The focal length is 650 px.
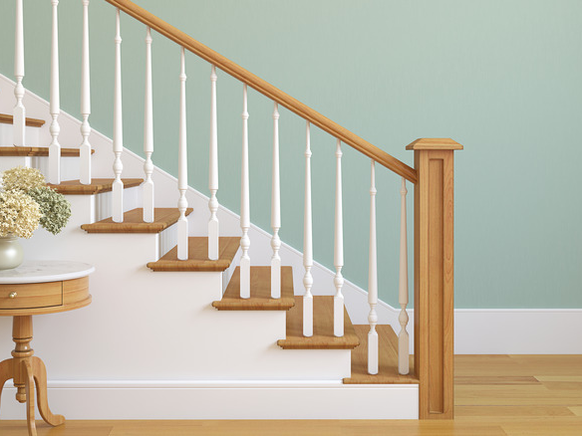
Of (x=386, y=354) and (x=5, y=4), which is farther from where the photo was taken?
(x=5, y=4)

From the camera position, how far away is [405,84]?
3.49 m

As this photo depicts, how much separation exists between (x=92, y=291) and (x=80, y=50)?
156 centimetres

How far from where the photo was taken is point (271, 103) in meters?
3.53

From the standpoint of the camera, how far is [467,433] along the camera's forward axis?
7.79 ft

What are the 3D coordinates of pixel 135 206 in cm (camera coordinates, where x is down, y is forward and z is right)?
(-6, 331, -80)

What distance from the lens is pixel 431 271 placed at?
98.4 inches

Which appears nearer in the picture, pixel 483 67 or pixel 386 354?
pixel 386 354

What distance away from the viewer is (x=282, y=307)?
250cm

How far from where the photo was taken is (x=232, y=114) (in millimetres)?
3485

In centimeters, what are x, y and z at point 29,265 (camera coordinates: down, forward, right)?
(17, 235, -95)

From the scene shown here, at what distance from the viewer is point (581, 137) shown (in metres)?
3.52

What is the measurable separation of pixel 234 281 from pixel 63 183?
2.72 feet

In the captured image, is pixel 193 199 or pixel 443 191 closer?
pixel 443 191

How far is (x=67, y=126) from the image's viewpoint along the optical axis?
11.5 ft

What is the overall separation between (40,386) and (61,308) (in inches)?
13.9

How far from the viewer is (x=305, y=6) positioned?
3475mm

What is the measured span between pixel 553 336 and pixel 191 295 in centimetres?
212

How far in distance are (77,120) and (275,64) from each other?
1108mm

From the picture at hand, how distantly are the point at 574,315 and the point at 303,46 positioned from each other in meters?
2.07

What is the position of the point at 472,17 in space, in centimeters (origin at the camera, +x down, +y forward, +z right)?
(-107, 348, 97)
